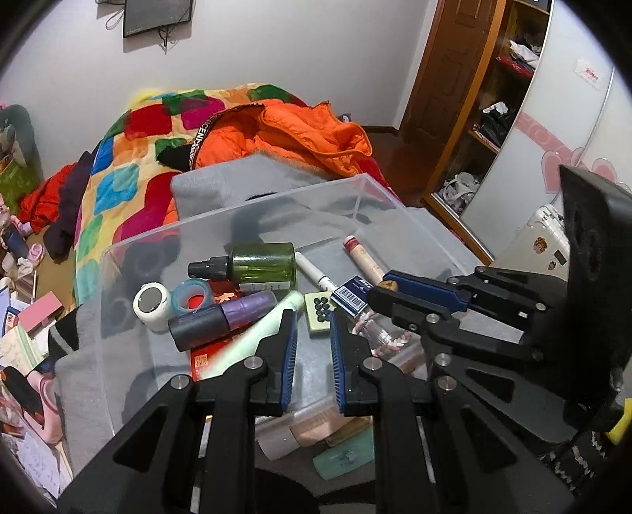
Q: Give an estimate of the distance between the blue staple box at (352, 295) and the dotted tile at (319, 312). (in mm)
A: 33
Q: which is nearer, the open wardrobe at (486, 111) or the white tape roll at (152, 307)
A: white tape roll
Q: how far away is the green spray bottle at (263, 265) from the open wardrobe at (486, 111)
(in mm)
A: 1523
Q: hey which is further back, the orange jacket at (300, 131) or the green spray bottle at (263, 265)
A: orange jacket
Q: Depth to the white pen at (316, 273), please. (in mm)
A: 221
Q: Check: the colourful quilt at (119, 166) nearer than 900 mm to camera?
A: Yes
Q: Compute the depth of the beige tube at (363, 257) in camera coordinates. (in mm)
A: 238
